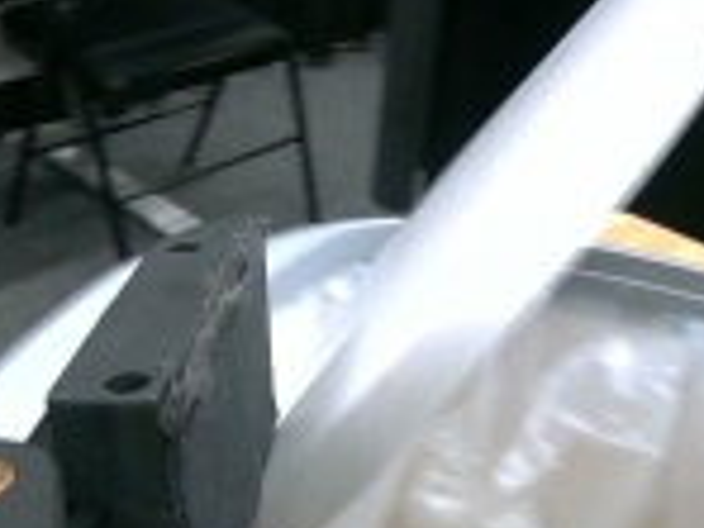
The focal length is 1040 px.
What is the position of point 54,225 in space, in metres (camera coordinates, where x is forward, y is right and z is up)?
(2.138, -0.589, 0.073)

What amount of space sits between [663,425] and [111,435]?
20.4cm

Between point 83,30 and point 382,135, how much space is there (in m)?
0.54

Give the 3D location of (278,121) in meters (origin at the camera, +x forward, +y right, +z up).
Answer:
(2.514, -0.169, 0.337)

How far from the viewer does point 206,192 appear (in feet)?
7.20

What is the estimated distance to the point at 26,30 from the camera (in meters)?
1.88

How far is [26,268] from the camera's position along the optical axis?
6.563 ft

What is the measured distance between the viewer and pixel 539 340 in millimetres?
264

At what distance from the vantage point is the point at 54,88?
216.9cm

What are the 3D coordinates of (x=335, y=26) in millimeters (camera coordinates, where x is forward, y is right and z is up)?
(2885, -38, 647)

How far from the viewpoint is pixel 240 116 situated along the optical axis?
2.53m

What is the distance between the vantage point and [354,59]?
2898mm

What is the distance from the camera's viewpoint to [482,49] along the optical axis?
5.463ft

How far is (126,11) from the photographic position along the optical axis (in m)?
1.91
